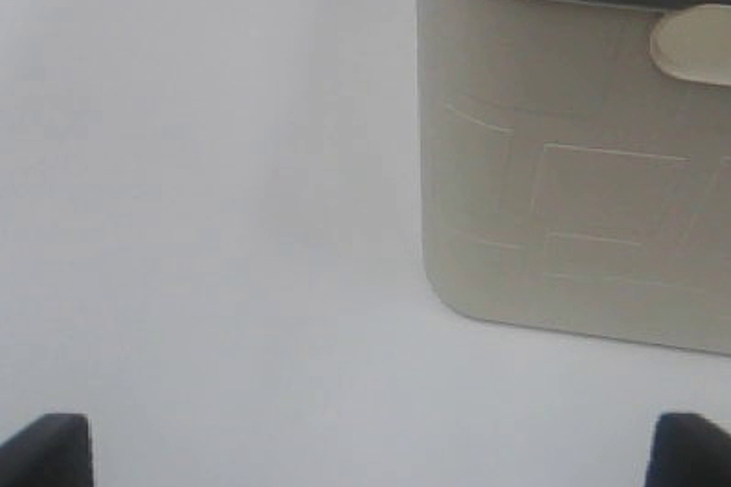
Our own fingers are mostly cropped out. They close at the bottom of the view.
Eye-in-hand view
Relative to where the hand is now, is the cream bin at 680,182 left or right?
Right!
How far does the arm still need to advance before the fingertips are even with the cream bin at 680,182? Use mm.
The cream bin at 680,182: 200 mm.
